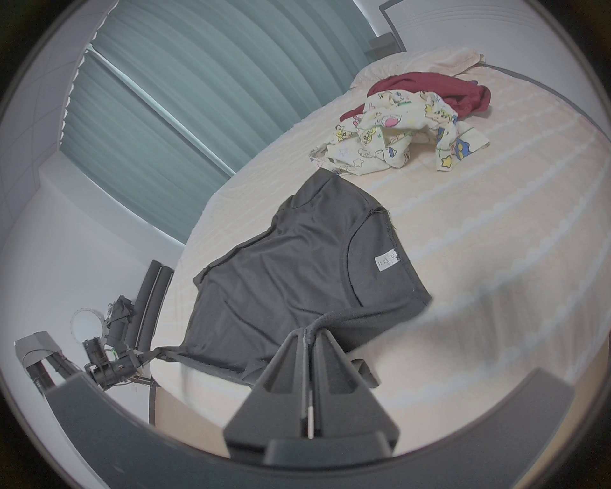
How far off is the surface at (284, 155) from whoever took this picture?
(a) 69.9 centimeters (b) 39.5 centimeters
(a)

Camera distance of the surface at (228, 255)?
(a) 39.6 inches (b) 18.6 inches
(b)

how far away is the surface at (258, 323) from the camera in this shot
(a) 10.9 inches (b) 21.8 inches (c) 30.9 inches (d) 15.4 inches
(a)

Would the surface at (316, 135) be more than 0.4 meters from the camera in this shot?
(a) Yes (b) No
(a)

